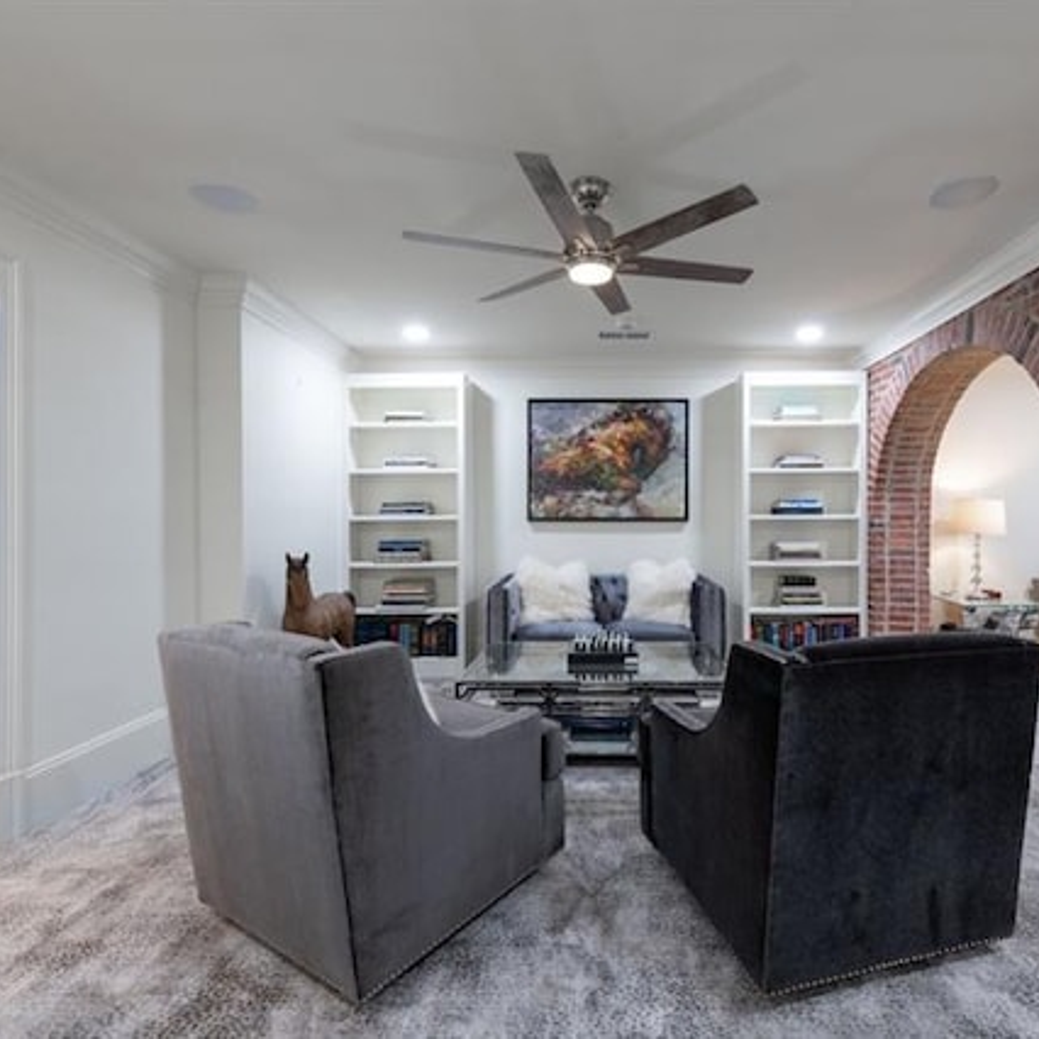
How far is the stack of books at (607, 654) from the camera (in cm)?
334.6
